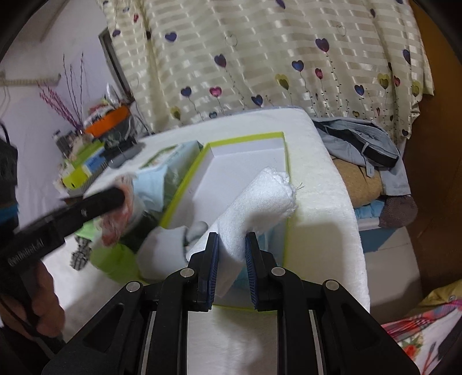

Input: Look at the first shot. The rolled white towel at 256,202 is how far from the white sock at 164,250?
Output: Approx. 10.4 centimetres
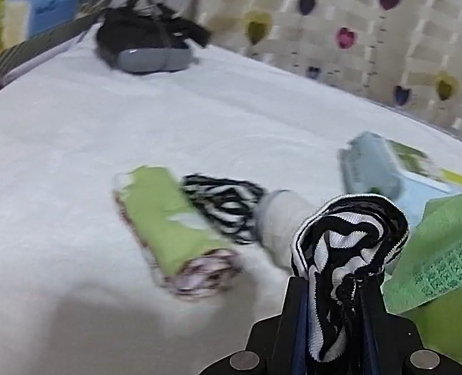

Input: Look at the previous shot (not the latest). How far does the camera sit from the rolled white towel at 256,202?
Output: Approx. 11.7 centimetres
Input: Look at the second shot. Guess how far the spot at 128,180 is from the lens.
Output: Approx. 27.6 centimetres
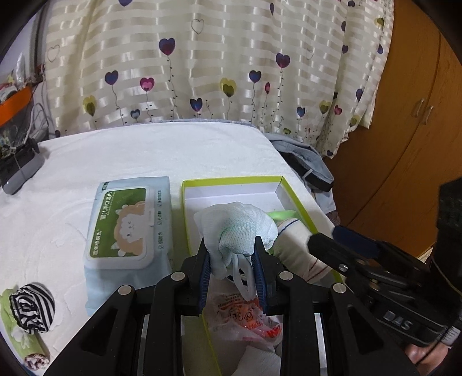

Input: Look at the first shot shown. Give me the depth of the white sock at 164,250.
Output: Approx. 15.8 centimetres
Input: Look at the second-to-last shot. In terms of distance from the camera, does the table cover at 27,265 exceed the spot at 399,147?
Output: No
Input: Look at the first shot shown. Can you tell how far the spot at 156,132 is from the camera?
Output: Approx. 71.8 centimetres
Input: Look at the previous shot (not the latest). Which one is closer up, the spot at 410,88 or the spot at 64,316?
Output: The spot at 64,316
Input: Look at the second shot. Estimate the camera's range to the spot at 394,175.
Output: Approx. 31.1 centimetres
